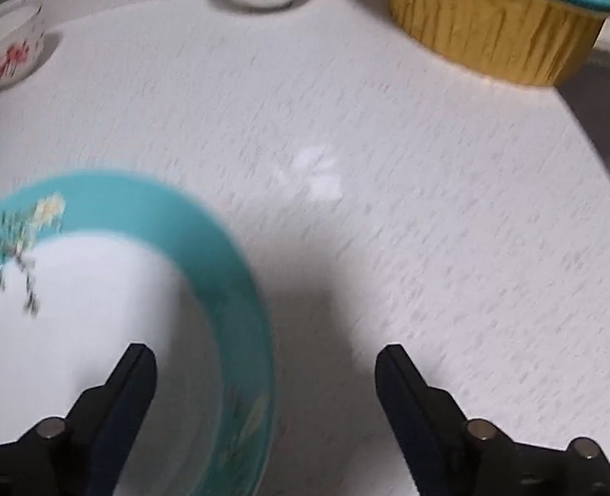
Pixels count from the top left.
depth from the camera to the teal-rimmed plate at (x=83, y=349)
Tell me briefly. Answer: It's 17.4cm away.
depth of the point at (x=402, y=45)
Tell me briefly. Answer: It's 31.3cm away.
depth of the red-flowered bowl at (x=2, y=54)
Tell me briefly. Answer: It's 25.8cm away.
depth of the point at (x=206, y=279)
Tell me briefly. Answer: It's 18.8cm away.
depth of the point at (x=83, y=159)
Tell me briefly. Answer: It's 24.5cm away.
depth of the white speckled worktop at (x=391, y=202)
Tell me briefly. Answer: It's 22.1cm away.
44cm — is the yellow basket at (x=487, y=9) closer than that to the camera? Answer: yes
